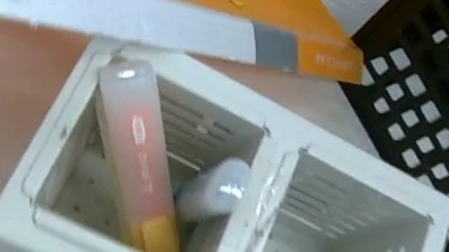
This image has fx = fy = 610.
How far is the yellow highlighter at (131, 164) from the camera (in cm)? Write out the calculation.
Actual span ~ 2.5 cm
Opposite edges: (112, 167), (168, 159)
Apparent span = sqrt((168 - 112)**2 + (167 - 159)**2) = 57 px
Depth = focal length * actual span / apparent span = 610 * 2.5 / 57 = 26.8 cm
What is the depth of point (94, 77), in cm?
25.2
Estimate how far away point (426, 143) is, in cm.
42.7
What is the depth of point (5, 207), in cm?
22.9
